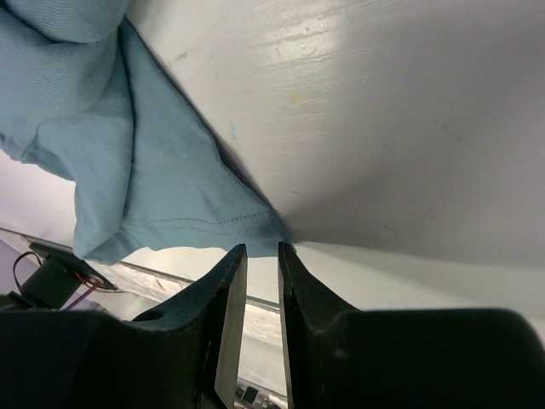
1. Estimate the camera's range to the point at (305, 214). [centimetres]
13.4 centimetres
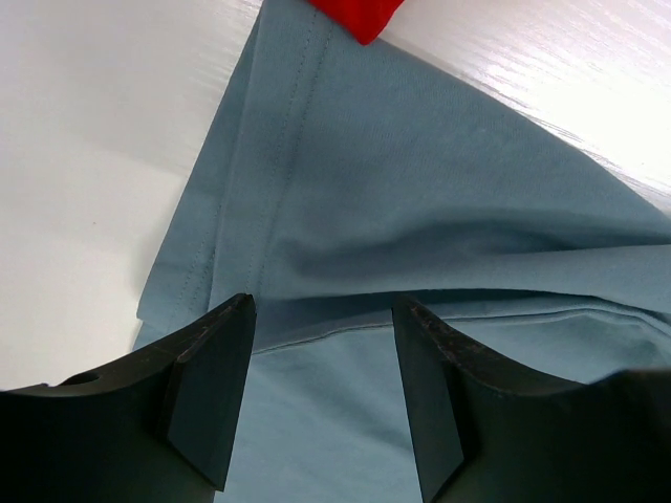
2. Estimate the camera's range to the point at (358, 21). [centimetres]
12.6 centimetres
